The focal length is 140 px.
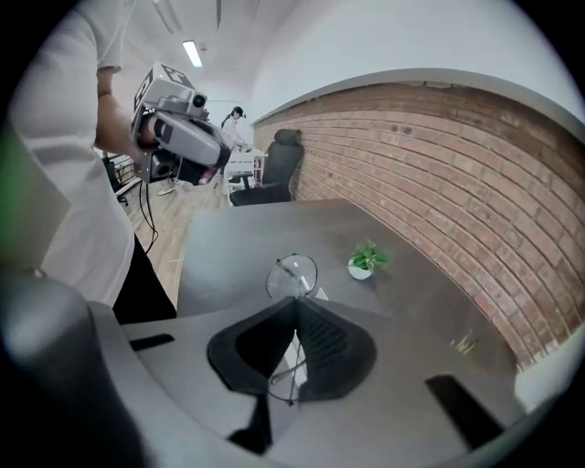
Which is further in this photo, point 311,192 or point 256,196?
point 256,196

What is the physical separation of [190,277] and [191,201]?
2669 millimetres

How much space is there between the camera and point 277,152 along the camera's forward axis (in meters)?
1.374

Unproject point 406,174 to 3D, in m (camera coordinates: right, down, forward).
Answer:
(0.479, -0.241, 0.479)

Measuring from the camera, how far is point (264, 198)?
136.0 cm

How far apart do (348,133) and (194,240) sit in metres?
0.960

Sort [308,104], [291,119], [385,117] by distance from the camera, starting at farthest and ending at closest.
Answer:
1. [291,119]
2. [308,104]
3. [385,117]

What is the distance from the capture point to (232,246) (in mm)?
375

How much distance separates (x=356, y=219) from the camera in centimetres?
60.6

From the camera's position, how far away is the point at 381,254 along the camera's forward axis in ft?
1.005

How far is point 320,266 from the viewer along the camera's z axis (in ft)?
1.168

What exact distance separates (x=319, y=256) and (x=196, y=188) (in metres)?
3.513

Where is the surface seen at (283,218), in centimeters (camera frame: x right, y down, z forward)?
(-4.6, -4.7, 53.7)

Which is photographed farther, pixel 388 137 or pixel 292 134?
pixel 292 134

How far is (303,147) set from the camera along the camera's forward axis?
1.217 m

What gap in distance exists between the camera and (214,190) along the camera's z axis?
2.702 m

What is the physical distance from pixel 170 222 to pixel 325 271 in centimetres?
232.9

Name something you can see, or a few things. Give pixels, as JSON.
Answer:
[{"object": "white case", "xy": [294, 346]}]
